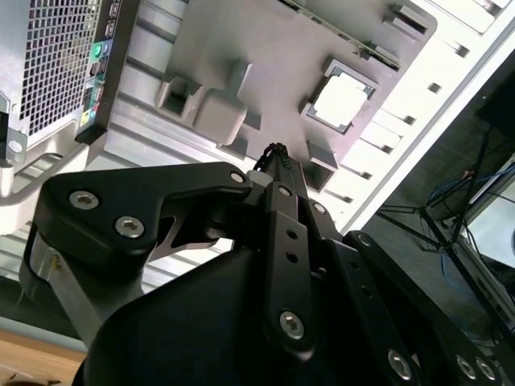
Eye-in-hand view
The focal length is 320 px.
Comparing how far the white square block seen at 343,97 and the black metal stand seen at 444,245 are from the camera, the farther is the black metal stand.
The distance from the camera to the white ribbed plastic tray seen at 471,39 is 0.306 m.
